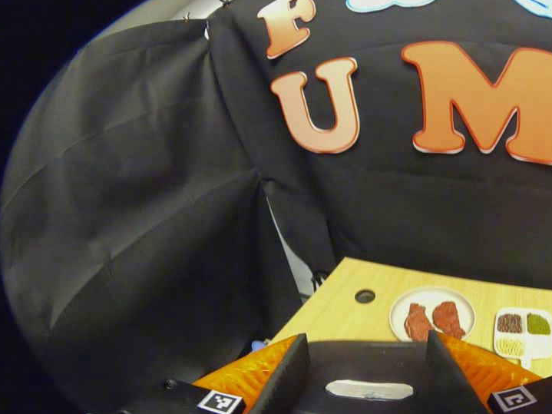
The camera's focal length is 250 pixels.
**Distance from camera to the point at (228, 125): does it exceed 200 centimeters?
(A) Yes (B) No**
(B) No

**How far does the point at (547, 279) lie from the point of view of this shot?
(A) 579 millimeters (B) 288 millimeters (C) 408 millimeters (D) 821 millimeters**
(B) 288 millimeters

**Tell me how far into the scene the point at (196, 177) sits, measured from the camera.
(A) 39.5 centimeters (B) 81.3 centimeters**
(B) 81.3 centimeters

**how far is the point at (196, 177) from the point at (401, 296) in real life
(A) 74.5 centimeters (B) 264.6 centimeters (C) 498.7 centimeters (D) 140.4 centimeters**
(A) 74.5 centimeters

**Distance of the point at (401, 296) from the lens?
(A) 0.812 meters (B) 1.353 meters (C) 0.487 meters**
(C) 0.487 meters

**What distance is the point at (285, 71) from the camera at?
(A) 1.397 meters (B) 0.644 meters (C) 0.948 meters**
(B) 0.644 meters

